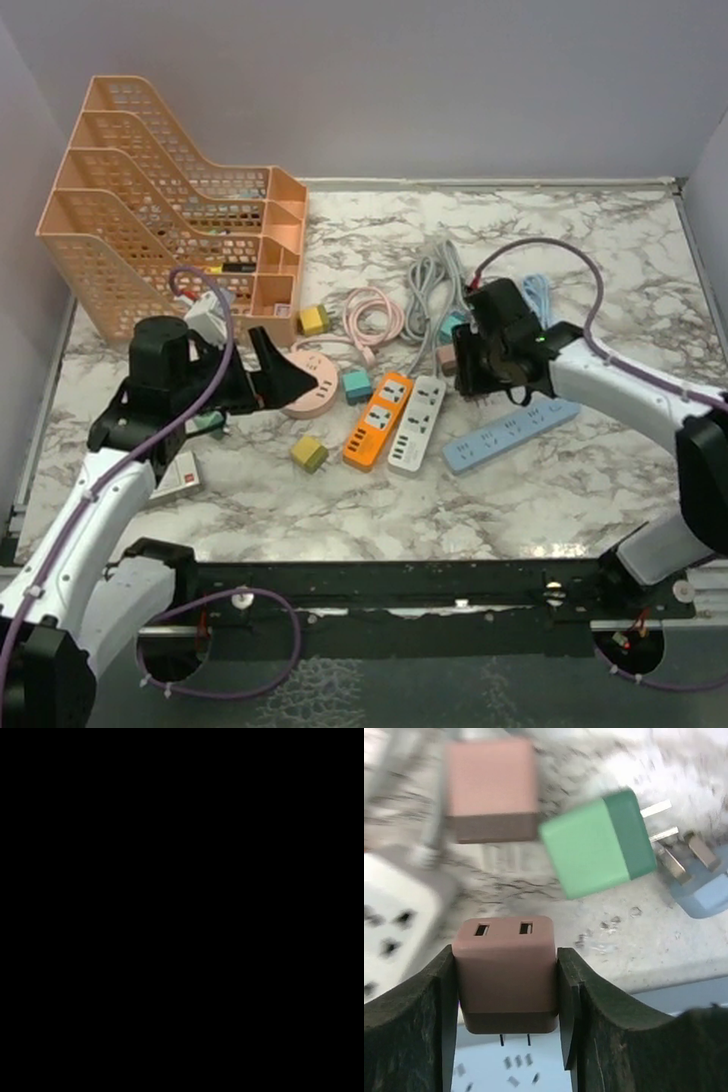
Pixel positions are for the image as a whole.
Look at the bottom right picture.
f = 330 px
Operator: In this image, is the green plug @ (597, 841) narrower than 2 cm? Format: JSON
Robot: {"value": false}
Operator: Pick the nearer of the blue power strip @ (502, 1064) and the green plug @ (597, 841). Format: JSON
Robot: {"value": "green plug"}
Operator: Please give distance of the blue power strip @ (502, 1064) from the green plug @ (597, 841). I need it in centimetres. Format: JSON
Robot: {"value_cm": 13.7}
